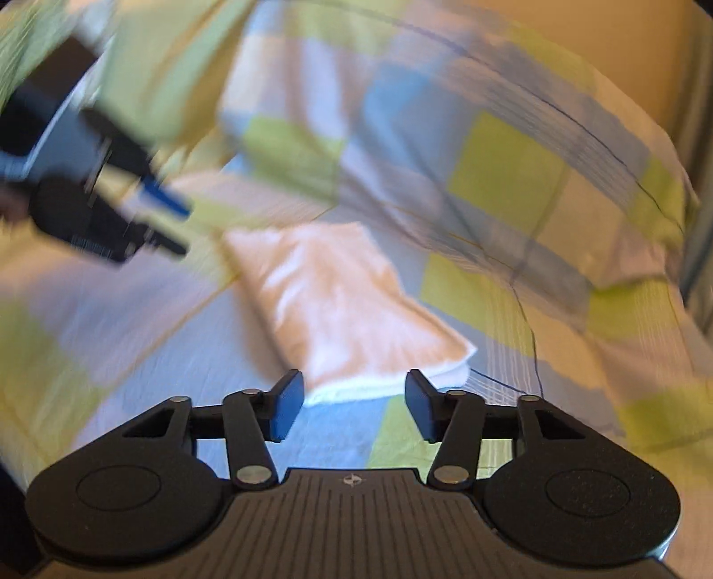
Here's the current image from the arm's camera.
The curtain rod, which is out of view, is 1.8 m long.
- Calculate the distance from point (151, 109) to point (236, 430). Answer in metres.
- 0.744 metres
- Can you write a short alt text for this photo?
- A robot gripper faces a folded white cloth lying on a checked blue, green and cream fabric, with another gripper at the left.
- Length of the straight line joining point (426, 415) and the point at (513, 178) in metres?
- Straight line: 0.473 metres.
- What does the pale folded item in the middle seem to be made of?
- Soft fabric
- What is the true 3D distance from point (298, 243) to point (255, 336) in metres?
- roughly 0.132 metres
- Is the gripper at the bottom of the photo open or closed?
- It is open, with a clear gap between its two fingers.
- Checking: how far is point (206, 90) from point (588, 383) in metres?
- Close to 0.787 metres.
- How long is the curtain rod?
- The curtain rod is 1.8 m long.
